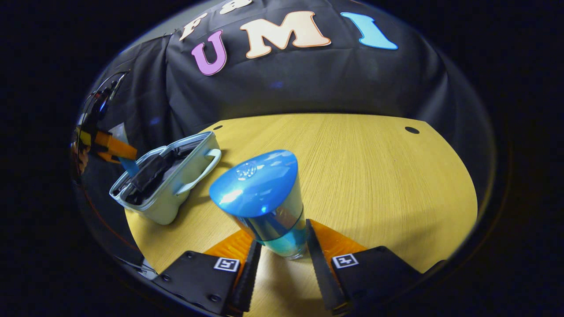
<question>What's the depth of point column 193, row 98 in this frame?
[a] 0.44 m
[b] 0.74 m
[c] 1.26 m
[d] 0.26 m</question>
<answer>b</answer>
<question>Measure how far point column 193, row 98 and the blue-capped bottle at column 259, row 198 are from each other.
[a] 0.48 m
[b] 1.06 m</question>
<answer>b</answer>
<question>the camera and point column 316, row 122 less than 0.27 m apart?
[a] Yes
[b] No</question>
<answer>b</answer>
<question>What's the camera depth reading for point column 206, row 98?
[a] 0.72 m
[b] 1.20 m</question>
<answer>a</answer>
<question>Looking at this photo, what's the depth of the blue-capped bottle at column 259, row 198?
[a] 0.15 m
[b] 0.03 m
[c] 0.06 m
[d] 0.09 m</question>
<answer>c</answer>
<question>Which one is closer to the lens, point column 220, row 75 or point column 338, row 215, in this image?
[a] point column 220, row 75
[b] point column 338, row 215</question>
<answer>b</answer>
<question>Can you tell how far point column 297, row 104 is from the camera?
[a] 1.26 m
[b] 0.59 m
[c] 0.41 m
[d] 0.87 m</question>
<answer>b</answer>
